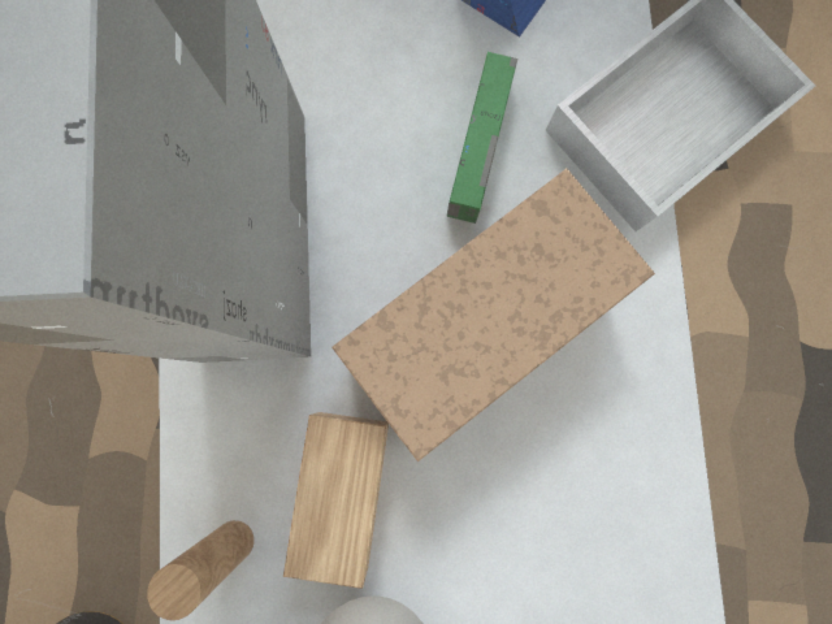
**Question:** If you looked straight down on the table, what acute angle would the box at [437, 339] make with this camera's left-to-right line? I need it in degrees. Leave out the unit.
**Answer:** 38

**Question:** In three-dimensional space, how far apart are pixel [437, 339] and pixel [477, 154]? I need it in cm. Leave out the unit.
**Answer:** 10.9

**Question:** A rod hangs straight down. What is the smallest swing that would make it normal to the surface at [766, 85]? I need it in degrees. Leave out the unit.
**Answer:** 90

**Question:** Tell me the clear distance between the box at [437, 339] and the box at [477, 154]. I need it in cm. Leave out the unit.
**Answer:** 1.5

